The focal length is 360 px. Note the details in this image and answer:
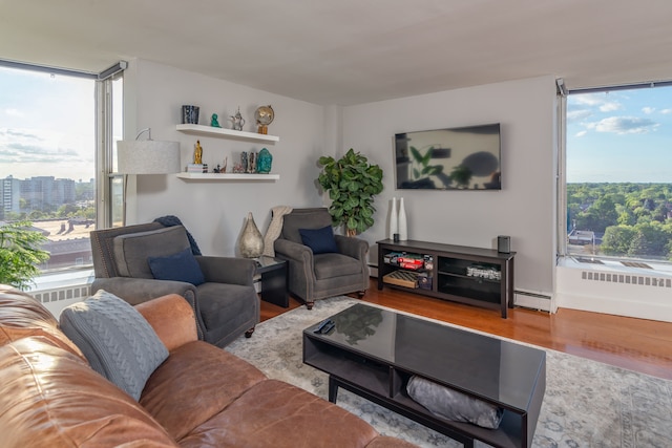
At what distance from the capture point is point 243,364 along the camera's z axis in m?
1.73

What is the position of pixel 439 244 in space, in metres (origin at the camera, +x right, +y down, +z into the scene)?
(1.25, 0.25, 4.37)

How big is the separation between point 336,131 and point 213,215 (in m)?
2.18

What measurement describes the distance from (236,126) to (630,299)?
446cm

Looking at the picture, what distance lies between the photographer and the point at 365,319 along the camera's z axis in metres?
2.50

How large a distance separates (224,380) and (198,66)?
3.02 m

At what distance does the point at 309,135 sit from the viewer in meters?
5.05

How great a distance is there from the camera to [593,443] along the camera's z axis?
183 centimetres

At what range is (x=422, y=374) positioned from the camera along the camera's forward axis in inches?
69.2

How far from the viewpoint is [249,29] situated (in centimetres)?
262

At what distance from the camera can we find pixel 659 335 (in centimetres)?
318

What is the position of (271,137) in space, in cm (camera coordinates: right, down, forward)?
(-76, -102, 427)

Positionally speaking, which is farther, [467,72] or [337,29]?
[467,72]

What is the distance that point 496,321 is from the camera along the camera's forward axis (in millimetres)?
3545

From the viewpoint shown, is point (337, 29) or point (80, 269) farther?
point (80, 269)

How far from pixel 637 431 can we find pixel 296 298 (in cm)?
300

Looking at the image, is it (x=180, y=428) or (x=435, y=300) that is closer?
(x=180, y=428)

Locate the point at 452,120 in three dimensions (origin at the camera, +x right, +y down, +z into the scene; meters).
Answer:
(1.38, -1.24, 4.30)

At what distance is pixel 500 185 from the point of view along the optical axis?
3.97 m

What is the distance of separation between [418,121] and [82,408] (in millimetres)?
4509

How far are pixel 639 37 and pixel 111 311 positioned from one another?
3874mm

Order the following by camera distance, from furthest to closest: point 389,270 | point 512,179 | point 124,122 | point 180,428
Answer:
point 389,270 > point 512,179 > point 124,122 > point 180,428

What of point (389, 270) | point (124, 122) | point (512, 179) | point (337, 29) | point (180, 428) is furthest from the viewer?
point (389, 270)
